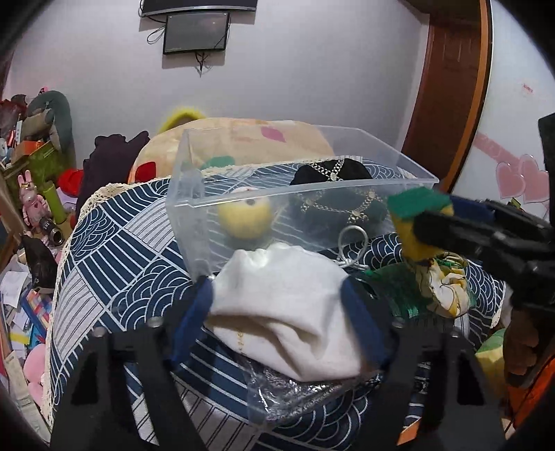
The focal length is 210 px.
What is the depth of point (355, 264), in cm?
18.1
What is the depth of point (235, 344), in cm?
10.2
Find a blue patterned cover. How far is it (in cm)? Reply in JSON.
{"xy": [124, 271], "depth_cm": 15.5}
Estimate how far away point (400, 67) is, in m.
1.388
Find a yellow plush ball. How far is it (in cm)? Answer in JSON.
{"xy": [245, 220], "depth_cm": 13.4}
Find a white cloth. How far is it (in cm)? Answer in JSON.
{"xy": [278, 295], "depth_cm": 10.1}
